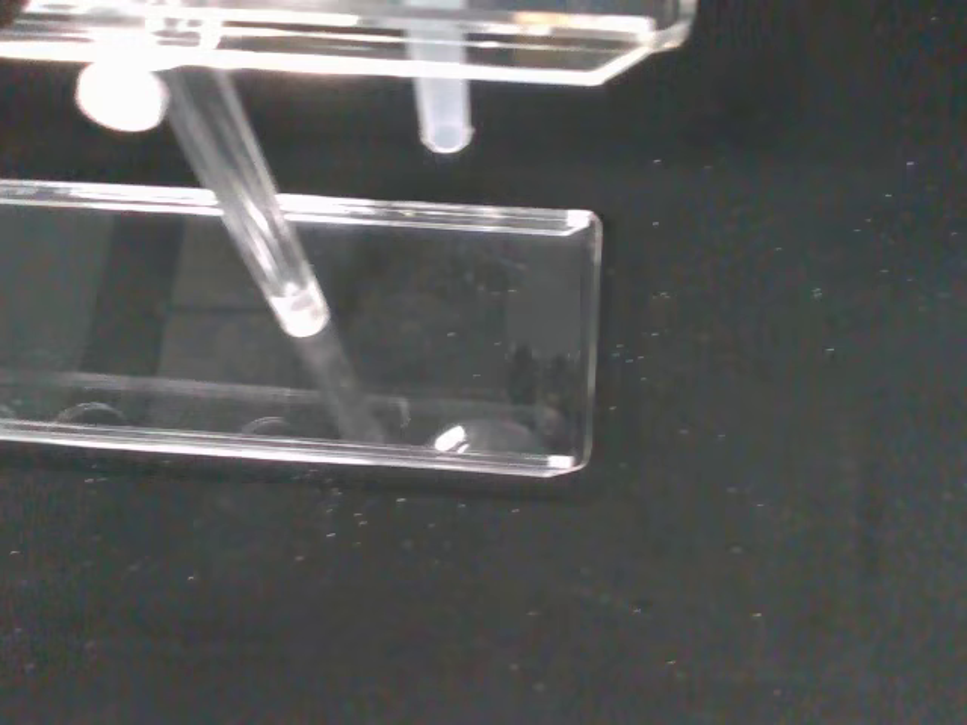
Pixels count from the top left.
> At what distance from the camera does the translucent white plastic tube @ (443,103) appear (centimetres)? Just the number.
19.9
